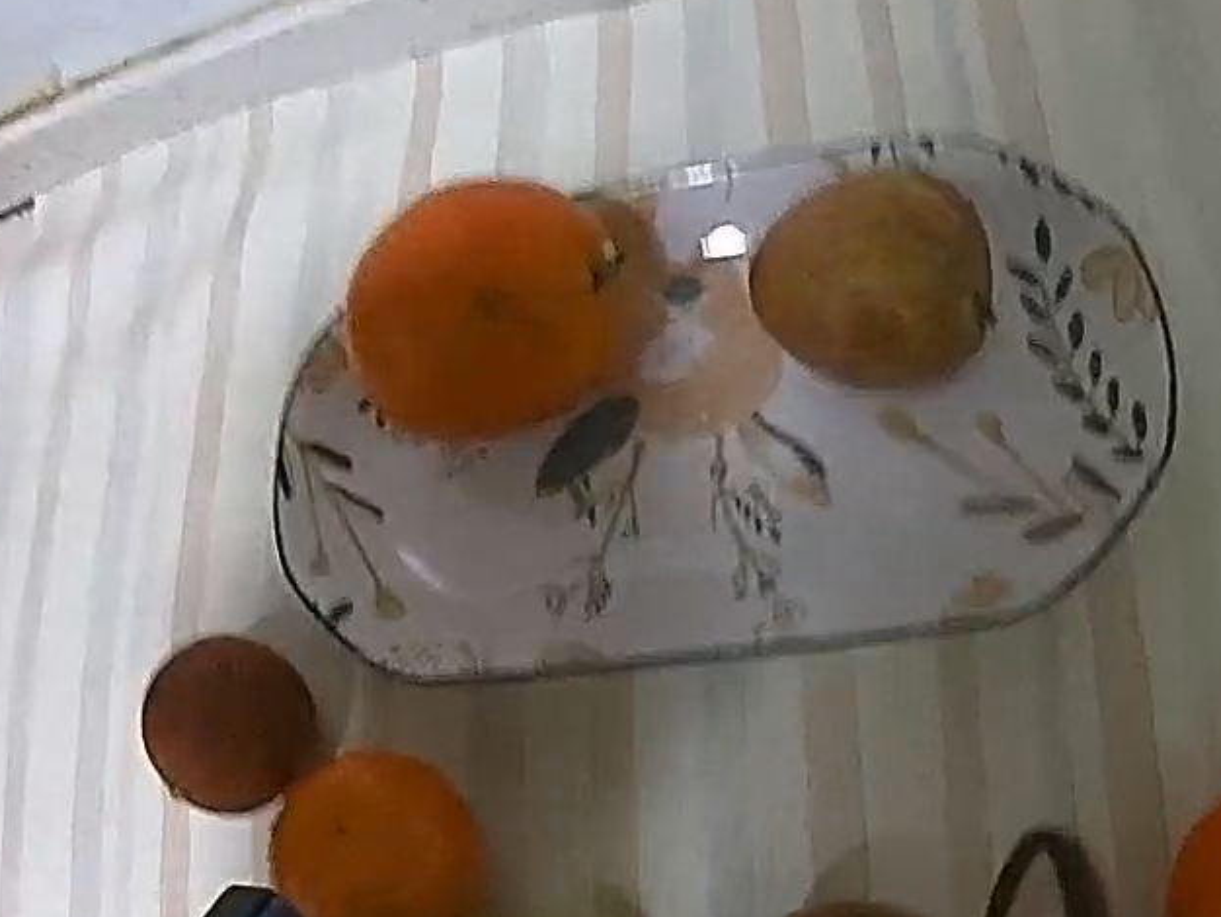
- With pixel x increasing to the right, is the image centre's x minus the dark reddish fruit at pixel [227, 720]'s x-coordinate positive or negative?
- Positive.
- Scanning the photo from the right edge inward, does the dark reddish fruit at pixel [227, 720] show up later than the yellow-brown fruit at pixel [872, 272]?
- Yes.
